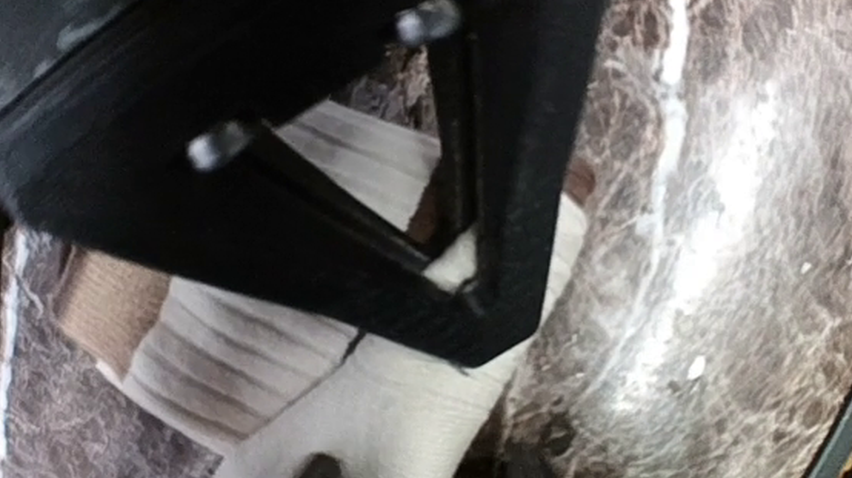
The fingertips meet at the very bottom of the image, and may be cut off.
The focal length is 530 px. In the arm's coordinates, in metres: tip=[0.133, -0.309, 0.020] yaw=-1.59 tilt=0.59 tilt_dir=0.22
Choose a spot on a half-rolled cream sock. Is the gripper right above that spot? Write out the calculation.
Half-rolled cream sock: pixel (394, 414)
Going straight down, the gripper lands at: (425, 469)
Offset right in the image ≈ -0.004 m
Offset up in the image ≈ 0.014 m
Image right, in the arm's axes = (cos(yaw), sin(yaw)) = (cos(-1.59), sin(-1.59)) = (-0.019, -1.000)
Image up, in the arm's axes = (-sin(yaw), cos(yaw)) = (1.000, -0.019)
Move = offset right * image right + offset up * image up = -0.004 * (-0.019, -1.000) + 0.014 * (1.000, -0.019) = (0.014, 0.004) m
Target = tip + move = (0.133, -0.309) + (0.014, 0.004) = (0.147, -0.305) m
Distance to move = sqrt(0.014^2 + 0.004^2) = 0.015 m
Lined up (within 0.02 m)? 0.015 < 0.02, so yes
